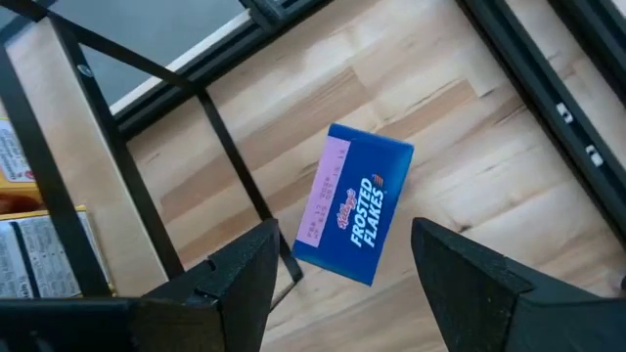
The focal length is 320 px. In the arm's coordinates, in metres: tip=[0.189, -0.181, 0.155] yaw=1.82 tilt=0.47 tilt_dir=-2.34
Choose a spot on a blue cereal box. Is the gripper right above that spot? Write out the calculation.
Blue cereal box: at (366, 159)
Going straight down, the gripper lands at: (365, 218)
Offset right in the picture: about 0.000 m
Offset up in the picture: about 0.028 m
Picture right, in the arm's axes = (cos(yaw), sin(yaw)) = (cos(1.82), sin(1.82)) = (-0.247, 0.969)
Picture up, in the arm's axes = (-sin(yaw), cos(yaw)) = (-0.969, -0.247)
Move = offset right * picture right + offset up * picture up = 0.000 * (-0.247, 0.969) + 0.028 * (-0.969, -0.247) = (-0.027, -0.007) m
Goal = tip + move = (0.189, -0.181) + (-0.027, -0.007) = (0.162, -0.188) m
Distance to move = sqrt((-0.027)^2 + (-0.007)^2) = 0.028 m
Lined up (within 0.02 m)? 0.028 >= 0.02, so no
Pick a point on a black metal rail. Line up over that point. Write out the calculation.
Black metal rail: at (597, 167)
Going straight down, the gripper lands at: (365, 218)
Offset right in the picture: about 0.153 m
Offset up in the picture: about 0.028 m
Picture right, in the arm's axes = (cos(yaw), sin(yaw)) = (cos(1.82), sin(1.82)) = (-0.247, 0.969)
Picture up, in the arm's axes = (-sin(yaw), cos(yaw)) = (-0.969, -0.247)
Move = offset right * picture right + offset up * picture up = 0.153 * (-0.247, 0.969) + 0.028 * (-0.969, -0.247) = (-0.065, 0.141) m
Goal = tip + move = (0.189, -0.181) + (-0.065, 0.141) = (0.124, -0.040) m
Distance to move = sqrt((-0.065)^2 + 0.141^2) = 0.155 m
Lined up already (within 0.02 m)? 0.155 >= 0.02, so no
